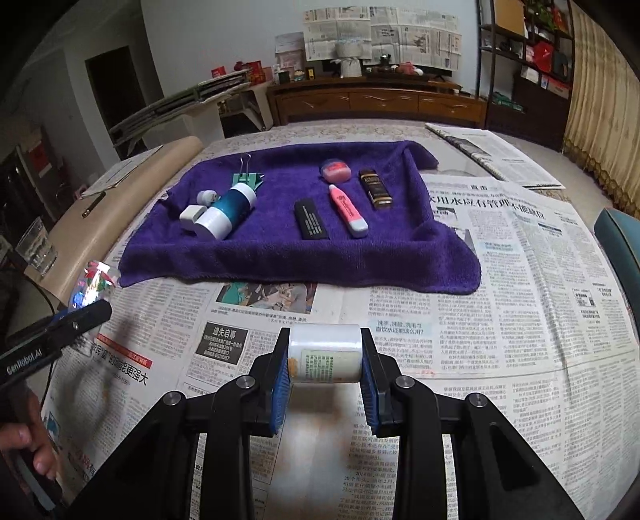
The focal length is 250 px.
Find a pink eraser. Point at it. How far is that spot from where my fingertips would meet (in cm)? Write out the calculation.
Where the fingertips would meet: at (326, 341), depth ≈ 12.9 cm
Pink eraser: at (336, 170), depth ≈ 28.5 cm
Forward = object depth − fingertip depth = 28.5 − 12.9 = 15.6 cm
Right of the fingertips ≈ 1.4 cm
Down from the fingertips ≈ -16.3 cm
Distance = √(forward² + right² + down²) = √(15.6² + 1.4² + (-16.3)²) = 22.6 cm
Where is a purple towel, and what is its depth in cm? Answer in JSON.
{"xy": [280, 248], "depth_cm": 18.7}
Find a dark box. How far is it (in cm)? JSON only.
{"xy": [375, 188], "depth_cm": 26.3}
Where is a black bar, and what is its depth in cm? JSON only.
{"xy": [311, 220], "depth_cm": 23.5}
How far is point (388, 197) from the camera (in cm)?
25.0
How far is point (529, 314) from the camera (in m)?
0.157
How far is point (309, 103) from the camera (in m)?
1.681
